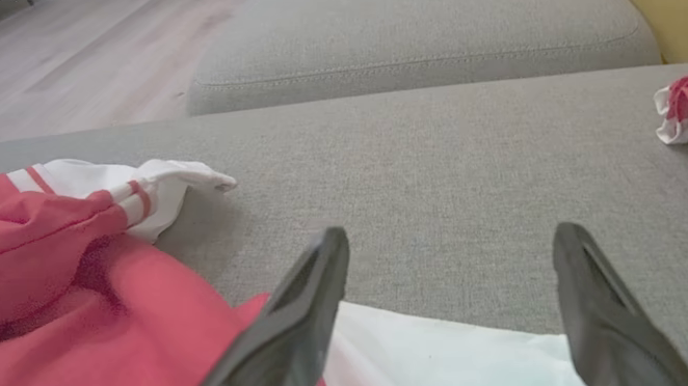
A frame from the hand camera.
Input: In the actual world, the spot at (313, 114) is how far from the spot at (70, 36), in centimetres?
Output: ~216.0 cm
Input: In the actual world, the spot at (41, 200) is how far from the spot at (294, 72), in centimetres?
Output: ~38.8 cm
Input: In the actual world, the spot at (26, 0) is how far from the spot at (642, 52), in centimetres?
Output: ~311.7 cm
Input: What's the z-distance of the spot at (533, 88) from the camera, in centimetres?
Output: ~36.8 cm
